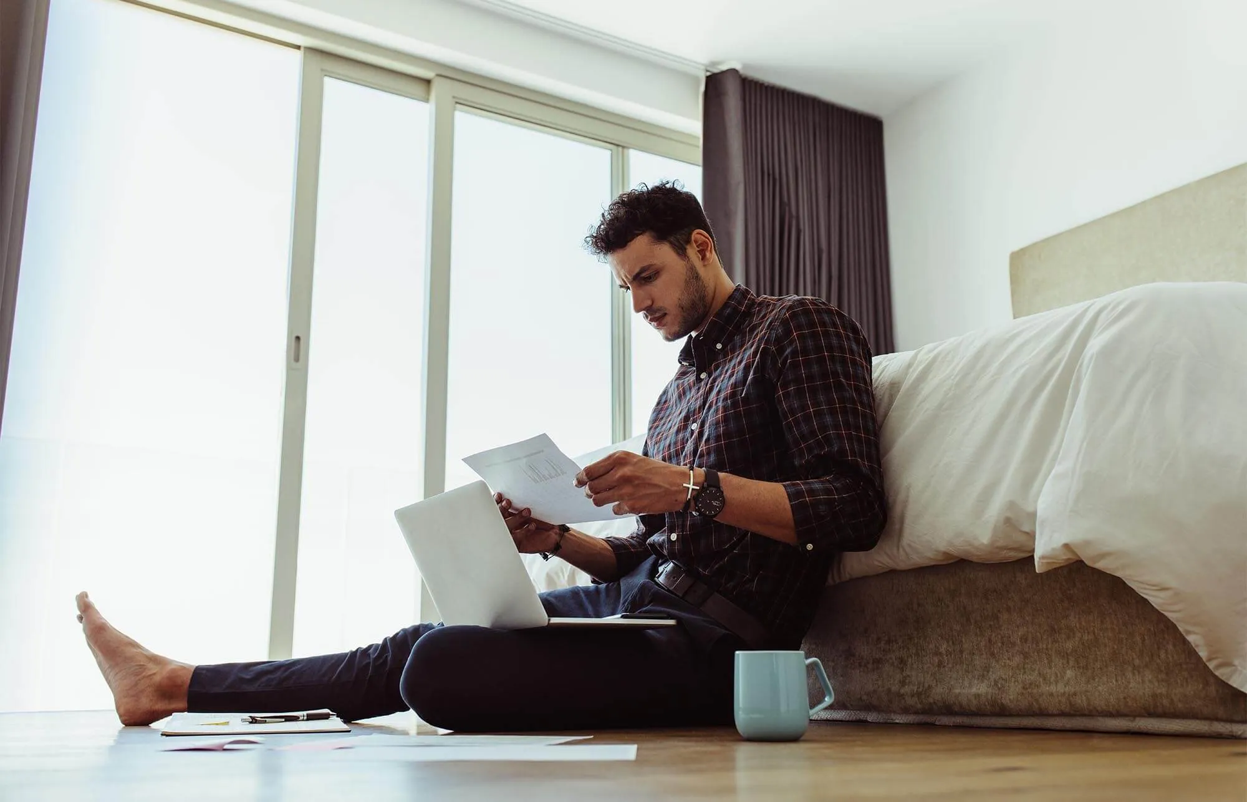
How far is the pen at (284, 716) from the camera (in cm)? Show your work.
Edge pixels: (245, 719), (333, 714)
Physical size parallel to the image plane ≈ 12.5 cm
Apparent size = √((333 − 245)² + (719 − 714)²) = 88 px
Focal length ≈ 1030 px
Depth = focal length × physical size ÷ apparent size = 1030 × 12.5 ÷ 88 = 146.3 cm
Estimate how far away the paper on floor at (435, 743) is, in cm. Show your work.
Edge pixels: (296, 743), (589, 739)
Physical size parallel to the image plane ≈ 33.6 cm
Apparent size = √((589 − 296)² + (743 − 739)²) = 293 px
Depth = focal length × physical size ÷ apparent size = 1030 × 33.6 ÷ 293 = 118.1 cm
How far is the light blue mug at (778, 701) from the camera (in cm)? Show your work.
Edge pixels: (733, 695), (834, 695)
Physical size parallel to the image plane ≈ 11.3 cm
Apparent size = 834 − 733 = 101 px
Depth = focal length × physical size ÷ apparent size = 1030 × 11.3 ÷ 101 = 115.2 cm
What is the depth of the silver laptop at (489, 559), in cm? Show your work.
Edge pixels: (396, 511), (653, 615)
Physical size parallel to the image plane ≈ 39.2 cm
Apparent size = √((653 − 396)² + (615 − 511)²) = 277 px
Depth = focal length × physical size ÷ apparent size = 1030 × 39.2 ÷ 277 = 145.8 cm
